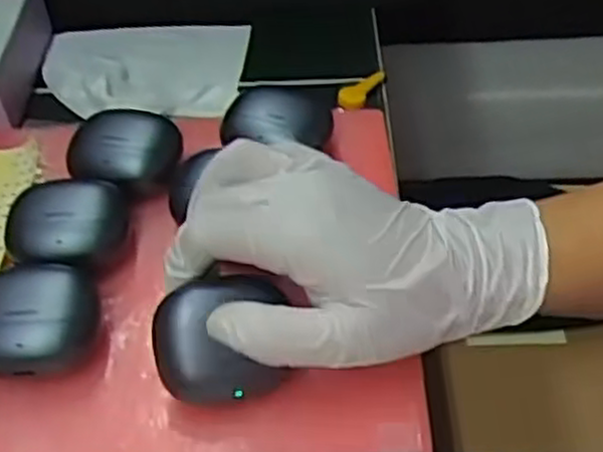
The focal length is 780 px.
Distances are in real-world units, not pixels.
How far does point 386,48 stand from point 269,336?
0.73 metres

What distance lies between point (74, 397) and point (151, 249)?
83 millimetres

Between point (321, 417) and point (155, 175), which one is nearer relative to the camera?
point (321, 417)

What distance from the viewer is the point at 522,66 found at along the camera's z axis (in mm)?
1004

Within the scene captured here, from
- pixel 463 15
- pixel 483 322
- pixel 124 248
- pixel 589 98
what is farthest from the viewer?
pixel 589 98

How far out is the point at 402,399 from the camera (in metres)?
0.32

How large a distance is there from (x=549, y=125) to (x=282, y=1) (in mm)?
660

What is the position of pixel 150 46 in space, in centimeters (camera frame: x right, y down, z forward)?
(-9.6, -11.3, 49.2)

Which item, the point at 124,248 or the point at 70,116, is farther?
the point at 70,116

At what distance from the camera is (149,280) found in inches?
14.34

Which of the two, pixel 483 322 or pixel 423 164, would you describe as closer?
pixel 483 322

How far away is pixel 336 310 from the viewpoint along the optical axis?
292 mm

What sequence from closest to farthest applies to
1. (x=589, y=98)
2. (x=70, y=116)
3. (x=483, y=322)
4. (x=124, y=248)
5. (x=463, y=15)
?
1. (x=483, y=322)
2. (x=124, y=248)
3. (x=70, y=116)
4. (x=463, y=15)
5. (x=589, y=98)

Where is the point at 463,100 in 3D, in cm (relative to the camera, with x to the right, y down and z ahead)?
(21.8, -16.8, 105.1)

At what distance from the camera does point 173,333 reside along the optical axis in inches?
12.16

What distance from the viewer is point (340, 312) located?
29.1 centimetres

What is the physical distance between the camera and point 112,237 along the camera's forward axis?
1.193 feet

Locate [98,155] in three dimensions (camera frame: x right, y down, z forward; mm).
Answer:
(-101, -35, 387)

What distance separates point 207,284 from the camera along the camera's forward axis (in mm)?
313

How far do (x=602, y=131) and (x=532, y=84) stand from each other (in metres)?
0.14

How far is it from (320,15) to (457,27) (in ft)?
1.49

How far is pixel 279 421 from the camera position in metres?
0.32

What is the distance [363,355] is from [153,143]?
161mm
